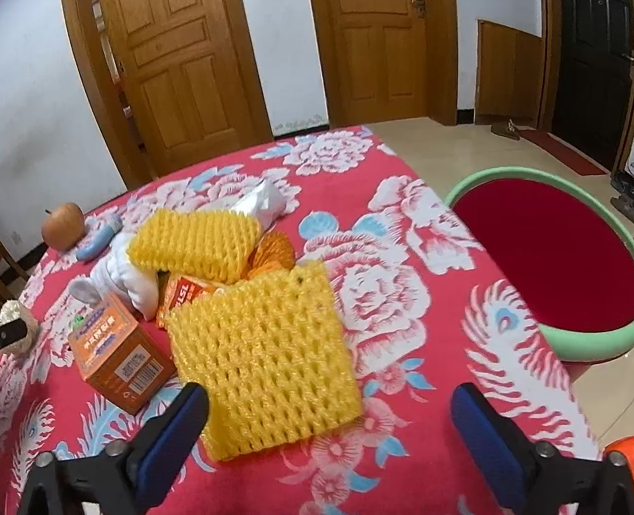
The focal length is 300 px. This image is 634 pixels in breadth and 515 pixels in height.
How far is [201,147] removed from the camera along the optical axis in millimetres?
1893

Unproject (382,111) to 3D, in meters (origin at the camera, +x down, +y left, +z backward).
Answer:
(-1.105, -0.470, -2.030)

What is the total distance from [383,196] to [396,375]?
0.169 metres

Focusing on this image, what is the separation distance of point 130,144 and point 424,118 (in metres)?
2.112

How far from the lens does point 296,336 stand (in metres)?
0.127

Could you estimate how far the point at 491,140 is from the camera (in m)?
1.729

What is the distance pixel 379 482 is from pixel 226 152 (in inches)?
83.62

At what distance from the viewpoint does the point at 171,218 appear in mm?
195

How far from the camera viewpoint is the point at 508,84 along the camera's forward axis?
174.4 cm

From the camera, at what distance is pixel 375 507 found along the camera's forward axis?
9.2 cm

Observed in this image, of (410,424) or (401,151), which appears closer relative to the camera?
(410,424)

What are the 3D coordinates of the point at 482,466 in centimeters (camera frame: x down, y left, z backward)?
(6.6, -5.4, -6.9)

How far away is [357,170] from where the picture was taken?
30.7 centimetres

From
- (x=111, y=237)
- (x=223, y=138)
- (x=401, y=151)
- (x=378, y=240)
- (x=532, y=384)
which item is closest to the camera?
(x=532, y=384)

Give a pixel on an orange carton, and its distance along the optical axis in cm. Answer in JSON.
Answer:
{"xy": [118, 357], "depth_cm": 12.3}

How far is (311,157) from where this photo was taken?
0.351m

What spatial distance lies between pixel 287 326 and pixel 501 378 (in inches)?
4.42

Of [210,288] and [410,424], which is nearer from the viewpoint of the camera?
[410,424]

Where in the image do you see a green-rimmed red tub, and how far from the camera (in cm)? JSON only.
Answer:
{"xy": [553, 259], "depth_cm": 31.8}

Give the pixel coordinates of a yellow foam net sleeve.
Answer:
(268,357)
